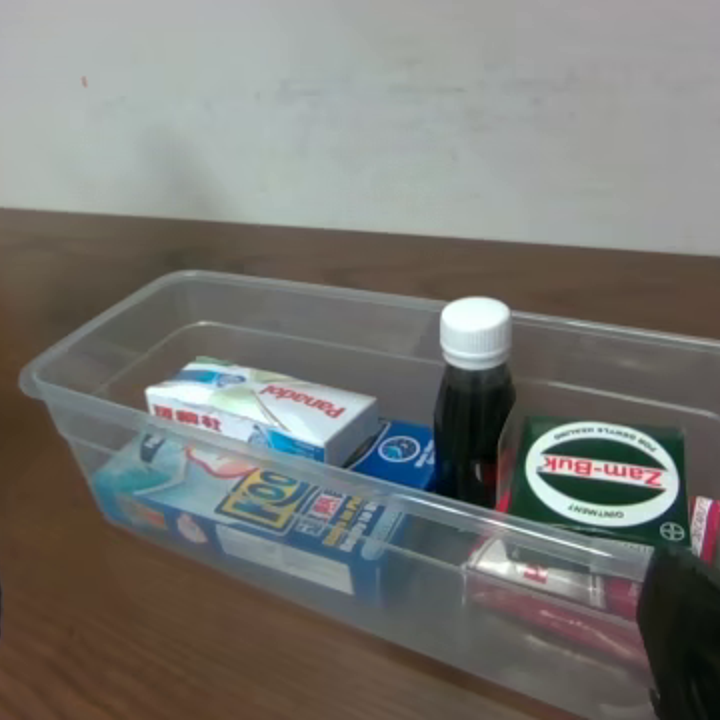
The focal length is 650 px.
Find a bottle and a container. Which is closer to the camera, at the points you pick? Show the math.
Bottle: at (477, 389), depth: about 27.9 cm
Container: at (349, 339), depth: about 35.7 cm
Compare the depths: 27.9 < 35.7
Answer: bottle
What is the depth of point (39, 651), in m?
0.296
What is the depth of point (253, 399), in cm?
33.8
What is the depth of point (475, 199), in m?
0.609
